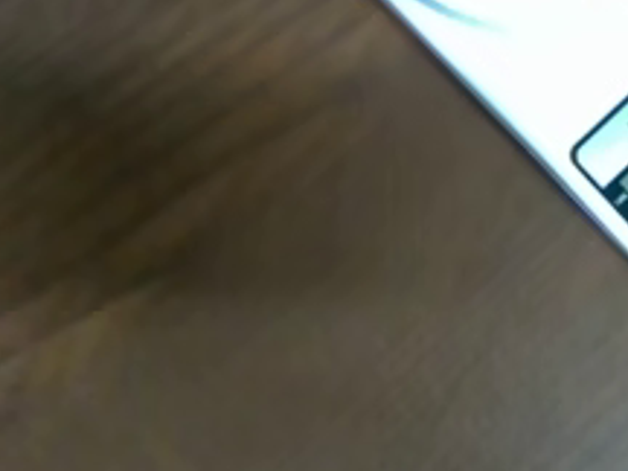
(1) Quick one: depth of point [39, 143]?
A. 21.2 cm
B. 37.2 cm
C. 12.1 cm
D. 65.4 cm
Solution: B
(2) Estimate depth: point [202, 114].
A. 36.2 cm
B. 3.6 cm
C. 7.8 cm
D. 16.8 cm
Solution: A
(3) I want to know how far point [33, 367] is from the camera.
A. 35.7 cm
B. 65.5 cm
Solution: A
